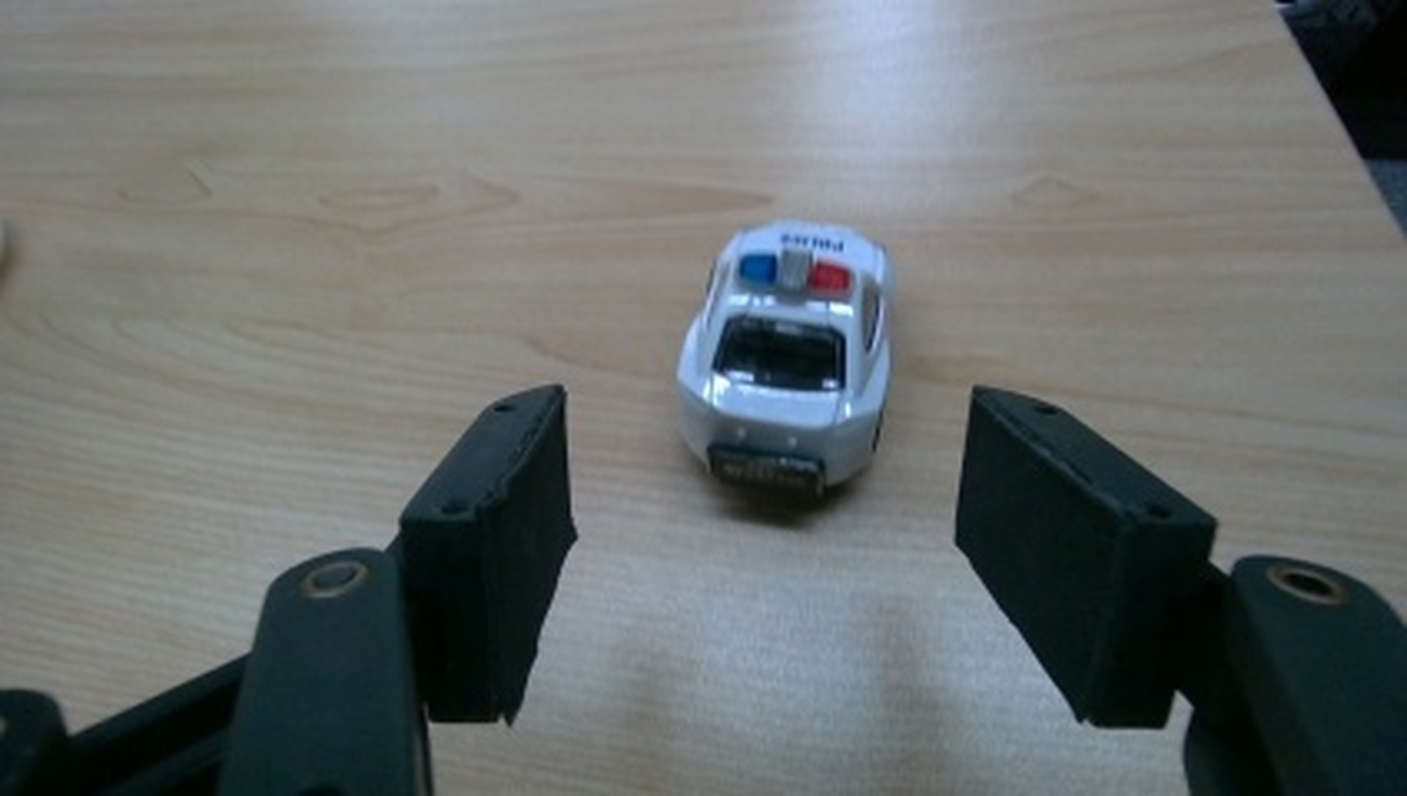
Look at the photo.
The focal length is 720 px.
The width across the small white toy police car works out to 4 centimetres.
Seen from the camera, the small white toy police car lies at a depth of 13 centimetres.
